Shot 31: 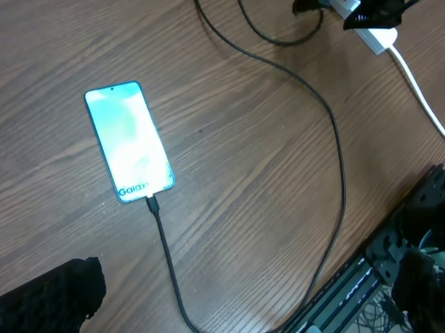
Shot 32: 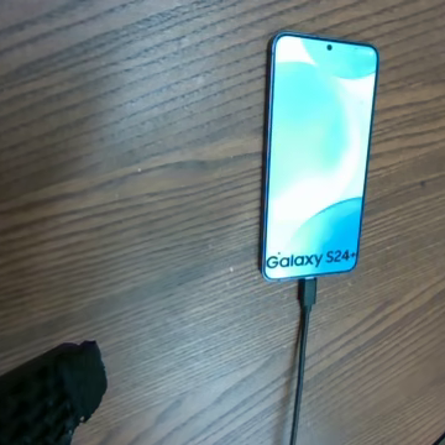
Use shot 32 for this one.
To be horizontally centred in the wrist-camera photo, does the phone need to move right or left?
Left
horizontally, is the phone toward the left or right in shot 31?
Left
